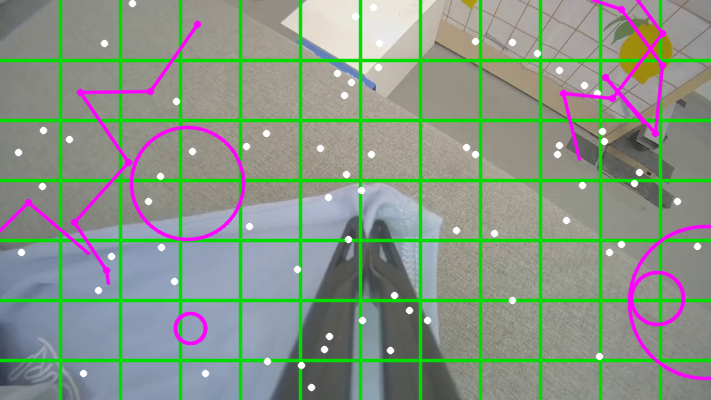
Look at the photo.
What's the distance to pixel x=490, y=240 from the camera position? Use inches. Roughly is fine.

8in

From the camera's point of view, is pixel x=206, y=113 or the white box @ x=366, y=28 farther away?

the white box @ x=366, y=28

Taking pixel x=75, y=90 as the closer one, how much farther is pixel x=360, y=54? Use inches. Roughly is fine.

11in

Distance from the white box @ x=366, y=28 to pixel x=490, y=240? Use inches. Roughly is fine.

20in

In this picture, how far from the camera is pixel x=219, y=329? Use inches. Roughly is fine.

7in

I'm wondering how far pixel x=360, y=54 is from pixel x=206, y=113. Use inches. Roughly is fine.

15in

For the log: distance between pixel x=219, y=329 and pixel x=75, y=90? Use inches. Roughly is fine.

11in

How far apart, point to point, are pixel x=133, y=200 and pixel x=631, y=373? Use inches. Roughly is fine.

15in

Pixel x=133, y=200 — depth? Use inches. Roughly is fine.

8in

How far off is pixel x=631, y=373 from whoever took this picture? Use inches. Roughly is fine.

7in

